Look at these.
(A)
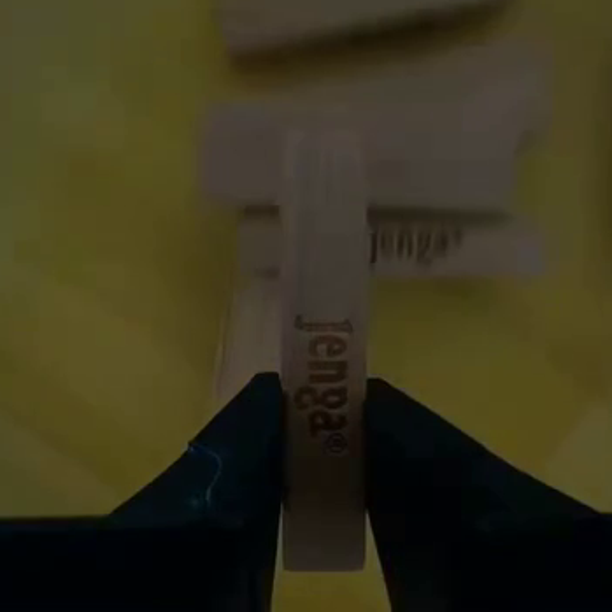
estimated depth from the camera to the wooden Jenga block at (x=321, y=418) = 9.8 centimeters
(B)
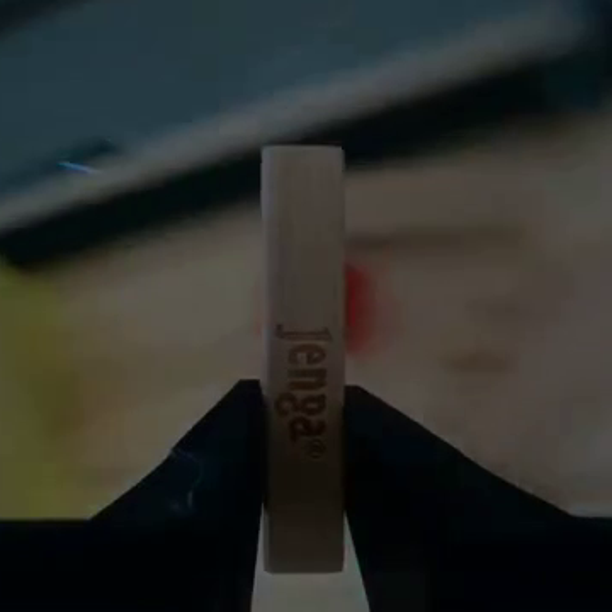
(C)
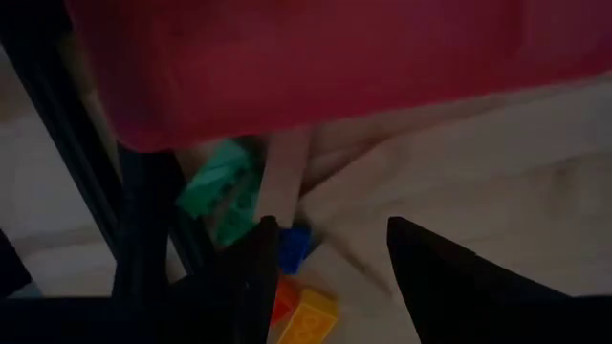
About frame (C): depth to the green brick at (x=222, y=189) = 21.8 centimeters
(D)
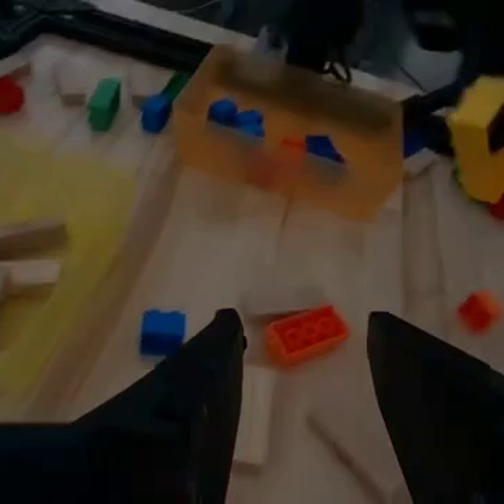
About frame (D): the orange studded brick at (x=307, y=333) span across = 3.9 centimeters
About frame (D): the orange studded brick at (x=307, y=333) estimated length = 7.2 centimeters
